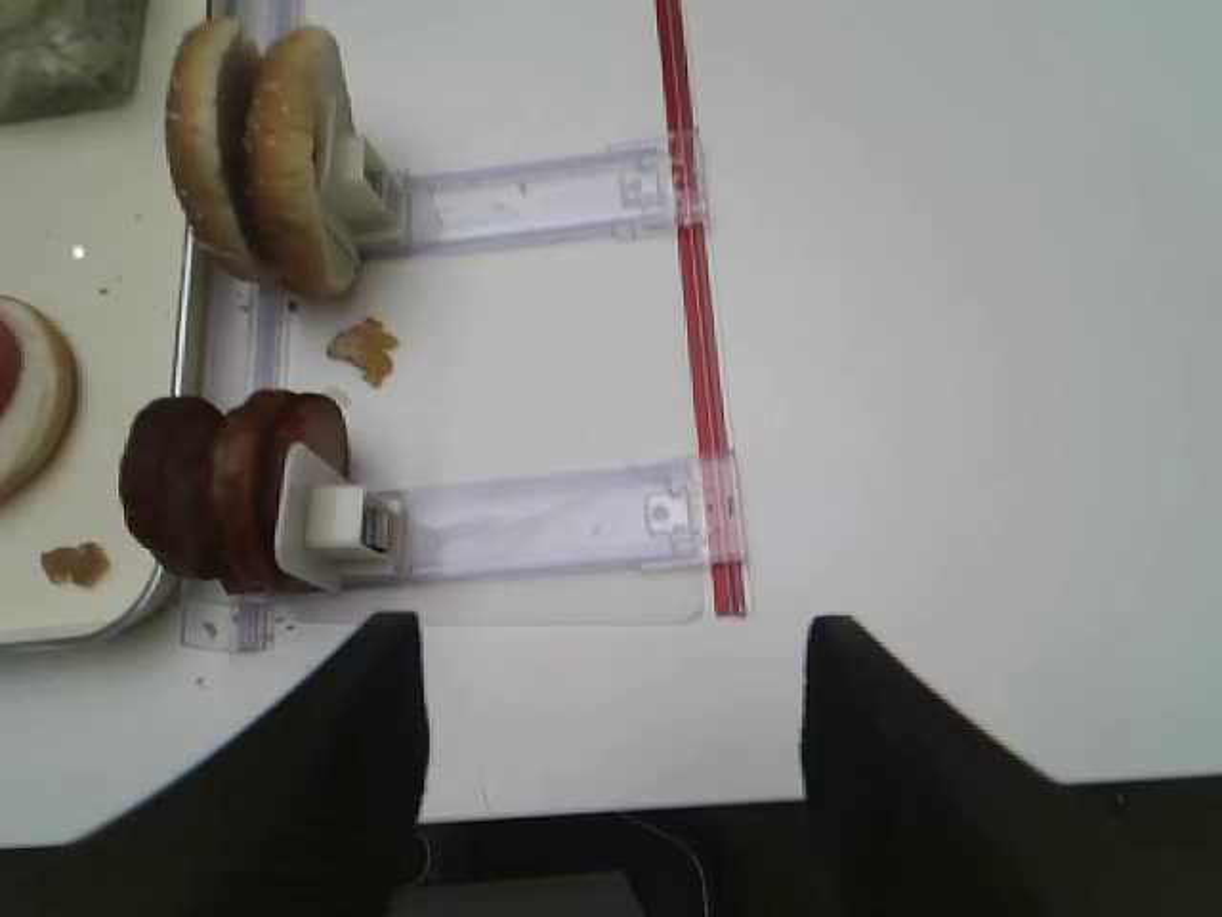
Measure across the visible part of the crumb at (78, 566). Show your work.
Actual size ~ 2.3 cm
Edges: (47, 573), (109, 561)
Size in pixels = sqrt((109 - 47)**2 + (573 - 561)**2) = 63 px
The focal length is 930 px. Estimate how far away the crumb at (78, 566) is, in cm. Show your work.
Depth = focal length * actual size / size in pixels = 930 * 2.3 / 63 = 34.0 cm
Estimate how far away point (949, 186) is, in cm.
34.3
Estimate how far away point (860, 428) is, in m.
0.318
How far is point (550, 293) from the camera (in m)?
0.348
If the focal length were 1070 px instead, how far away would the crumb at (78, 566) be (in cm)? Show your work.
Depth = focal length * actual size / size in pixels = 1070 * 2.3 / 63 = 39.1 cm
